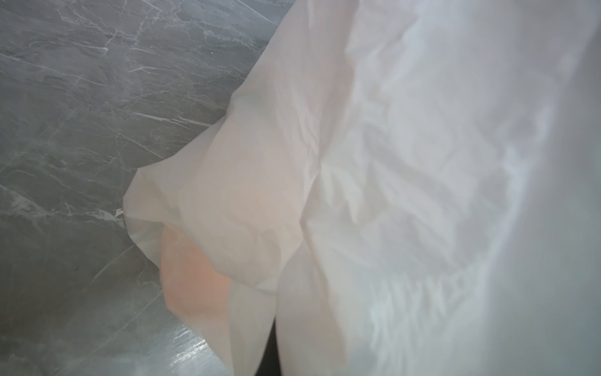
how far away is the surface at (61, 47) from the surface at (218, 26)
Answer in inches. about 5.9 inches
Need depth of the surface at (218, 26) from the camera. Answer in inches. about 9.7 inches
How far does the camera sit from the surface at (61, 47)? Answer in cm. about 19.4 centimetres
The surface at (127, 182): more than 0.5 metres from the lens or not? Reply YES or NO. NO
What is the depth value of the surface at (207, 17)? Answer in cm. about 24.2 centimetres
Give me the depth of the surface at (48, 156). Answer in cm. about 18.1 centimetres
